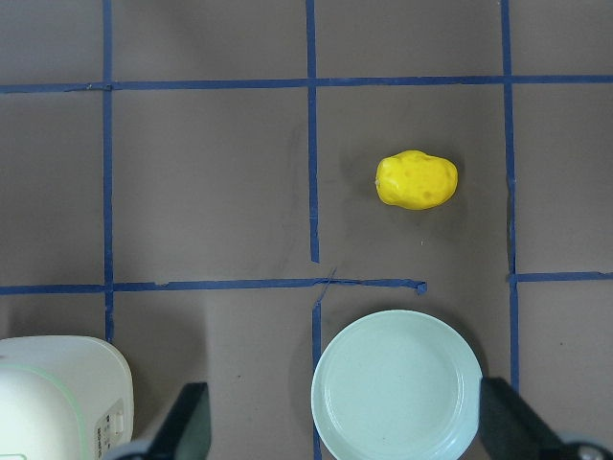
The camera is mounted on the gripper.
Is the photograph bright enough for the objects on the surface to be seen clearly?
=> Yes, the lighting is adequate and the objects are clearly visible.
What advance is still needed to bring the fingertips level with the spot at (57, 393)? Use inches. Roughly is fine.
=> 8
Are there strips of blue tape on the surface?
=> Yes, there are.
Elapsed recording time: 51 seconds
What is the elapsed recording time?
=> 51 seconds
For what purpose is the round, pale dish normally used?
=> It is normally used for holding or serving food.
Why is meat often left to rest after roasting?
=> Resting allows the juices to redistribute, so that the meat stays moist when it is carved.
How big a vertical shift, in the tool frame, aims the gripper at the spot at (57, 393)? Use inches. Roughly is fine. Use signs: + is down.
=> 4
